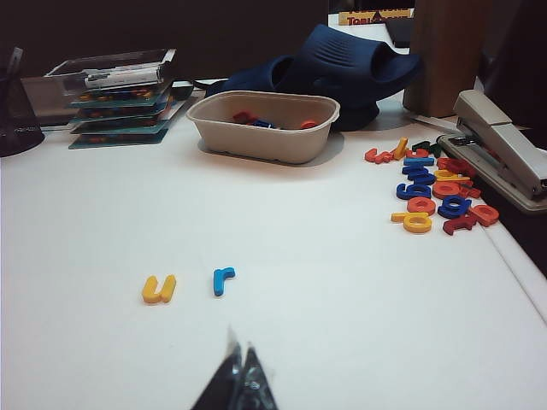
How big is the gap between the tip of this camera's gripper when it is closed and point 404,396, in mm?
164

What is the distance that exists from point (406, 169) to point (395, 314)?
199 mm

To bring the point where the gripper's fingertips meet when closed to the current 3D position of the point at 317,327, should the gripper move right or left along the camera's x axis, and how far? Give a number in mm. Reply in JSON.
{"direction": "right", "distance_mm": 35}

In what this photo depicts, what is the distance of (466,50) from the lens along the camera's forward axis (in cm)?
49.7

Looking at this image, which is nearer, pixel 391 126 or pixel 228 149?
pixel 228 149

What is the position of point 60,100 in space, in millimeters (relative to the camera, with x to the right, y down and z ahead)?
(-386, -183, 691)

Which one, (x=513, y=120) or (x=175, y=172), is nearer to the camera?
(x=175, y=172)

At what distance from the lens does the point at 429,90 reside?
0.517m

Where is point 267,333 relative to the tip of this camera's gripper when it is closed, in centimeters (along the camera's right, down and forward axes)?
(0.1, 5.0, 16.6)

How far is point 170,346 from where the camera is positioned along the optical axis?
259 millimetres

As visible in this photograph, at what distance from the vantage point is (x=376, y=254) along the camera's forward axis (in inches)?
12.58

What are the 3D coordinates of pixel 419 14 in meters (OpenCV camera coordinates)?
(0.182, -0.245, 0.505)

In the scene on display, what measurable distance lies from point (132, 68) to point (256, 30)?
0.695 feet

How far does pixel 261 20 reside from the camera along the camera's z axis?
0.641 meters

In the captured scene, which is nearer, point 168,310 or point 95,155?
point 168,310

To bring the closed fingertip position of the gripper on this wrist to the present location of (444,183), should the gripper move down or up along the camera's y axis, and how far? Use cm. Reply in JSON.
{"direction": "up", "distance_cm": 5.8}

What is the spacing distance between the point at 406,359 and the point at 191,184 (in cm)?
28.9

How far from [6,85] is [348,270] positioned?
51.3 centimetres

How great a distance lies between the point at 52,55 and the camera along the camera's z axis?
2.218 ft

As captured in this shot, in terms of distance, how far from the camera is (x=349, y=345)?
250 mm

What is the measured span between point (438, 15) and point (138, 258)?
0.437 m

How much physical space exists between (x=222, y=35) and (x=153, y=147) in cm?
25.4

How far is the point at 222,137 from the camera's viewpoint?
1.544ft

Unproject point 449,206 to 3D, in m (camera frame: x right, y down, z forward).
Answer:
(0.156, 0.002, 0.357)

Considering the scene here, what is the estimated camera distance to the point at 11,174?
490mm

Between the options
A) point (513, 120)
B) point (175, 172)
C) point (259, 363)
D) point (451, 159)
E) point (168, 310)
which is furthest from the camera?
point (513, 120)

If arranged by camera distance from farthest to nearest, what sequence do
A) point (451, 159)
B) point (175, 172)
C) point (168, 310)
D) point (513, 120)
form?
point (513, 120) → point (175, 172) → point (451, 159) → point (168, 310)
